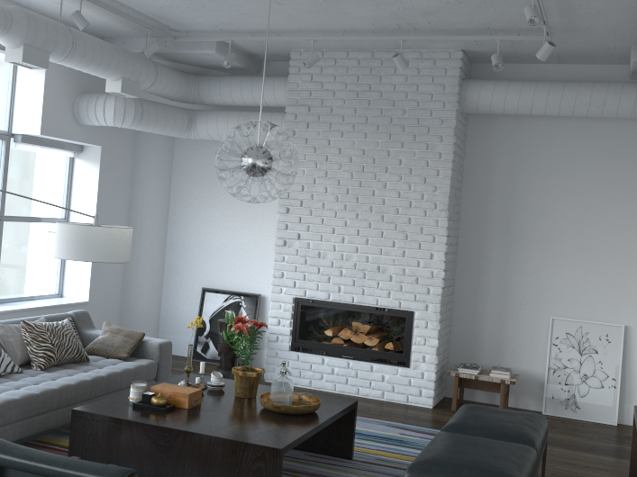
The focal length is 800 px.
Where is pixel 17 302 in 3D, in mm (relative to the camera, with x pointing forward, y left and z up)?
(7481, 2816, -602)

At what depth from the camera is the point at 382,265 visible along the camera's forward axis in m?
7.36

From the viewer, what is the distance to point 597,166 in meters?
7.28

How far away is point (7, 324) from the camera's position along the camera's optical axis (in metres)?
5.68

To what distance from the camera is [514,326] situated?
753 cm

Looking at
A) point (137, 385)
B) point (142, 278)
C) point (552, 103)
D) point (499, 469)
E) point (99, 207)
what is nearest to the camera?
point (499, 469)

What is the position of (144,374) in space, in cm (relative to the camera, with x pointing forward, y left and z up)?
(609, 132, -103)

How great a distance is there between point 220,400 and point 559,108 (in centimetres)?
394

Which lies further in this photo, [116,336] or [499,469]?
[116,336]

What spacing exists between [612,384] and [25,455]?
5.67m

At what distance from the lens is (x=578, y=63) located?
730cm

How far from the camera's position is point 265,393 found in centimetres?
512

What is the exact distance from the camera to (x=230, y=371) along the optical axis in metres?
7.55

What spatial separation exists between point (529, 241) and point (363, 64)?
2.27 meters

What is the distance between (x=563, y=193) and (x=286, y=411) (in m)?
3.81

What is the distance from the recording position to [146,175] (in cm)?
859

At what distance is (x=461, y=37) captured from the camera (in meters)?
6.40

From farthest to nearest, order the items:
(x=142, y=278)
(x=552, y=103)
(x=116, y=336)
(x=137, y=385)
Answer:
(x=142, y=278) > (x=552, y=103) > (x=116, y=336) > (x=137, y=385)

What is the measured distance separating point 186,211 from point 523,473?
5.52 meters

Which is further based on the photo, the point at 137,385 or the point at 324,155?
the point at 324,155

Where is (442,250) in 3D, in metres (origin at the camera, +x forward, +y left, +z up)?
(7.16, -1.11, -0.11)

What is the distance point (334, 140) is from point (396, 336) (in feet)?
6.25

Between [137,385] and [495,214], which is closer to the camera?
[137,385]
